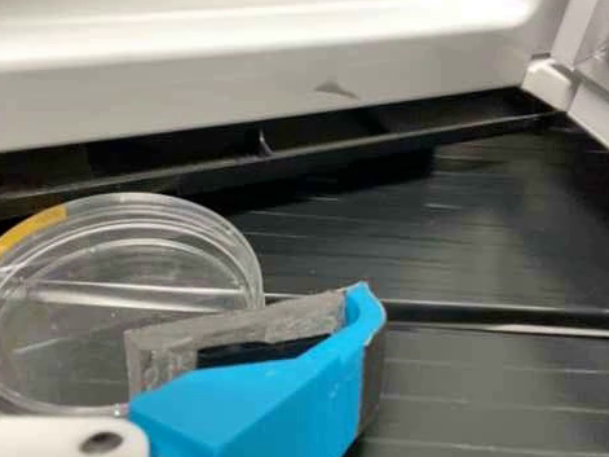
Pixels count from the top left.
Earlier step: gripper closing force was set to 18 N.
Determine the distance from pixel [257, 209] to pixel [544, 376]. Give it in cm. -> They're about 14.0 cm apart.
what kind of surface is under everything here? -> a black, slightly shiny ribbed surface
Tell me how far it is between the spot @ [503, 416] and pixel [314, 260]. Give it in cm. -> Straight line: 9.6 cm.
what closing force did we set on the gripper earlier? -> The gripper closing force was set to 18 N.
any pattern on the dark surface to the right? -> thin, roughly parallel lines or ridges
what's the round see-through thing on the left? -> a clear plastic dish, like a petri dish
